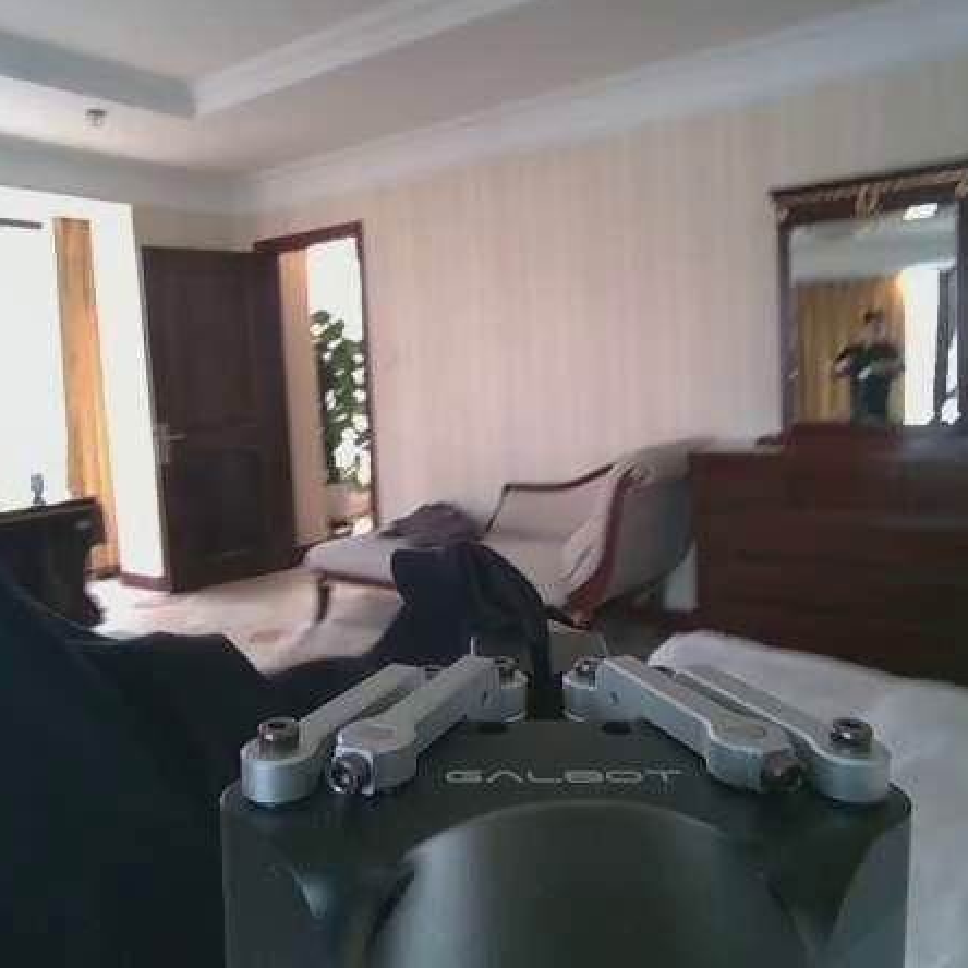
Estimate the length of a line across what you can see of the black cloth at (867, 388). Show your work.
True size ≈ 27.4 cm
Opposite edges: (867, 345), (867, 419)
Size in pixels = 419 − 345 = 74 px
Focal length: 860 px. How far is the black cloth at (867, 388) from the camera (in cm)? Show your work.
Distance from the camera = focal length × true size / size in pixels = 860 × 27.4 / 74 = 318.4 cm
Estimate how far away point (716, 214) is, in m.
3.44
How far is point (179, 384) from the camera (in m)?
4.68
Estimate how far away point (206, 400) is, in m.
4.79
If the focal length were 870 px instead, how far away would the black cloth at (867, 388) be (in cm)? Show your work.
Distance from the camera = focal length × true size / size in pixels = 870 × 27.4 / 74 = 322.1 cm
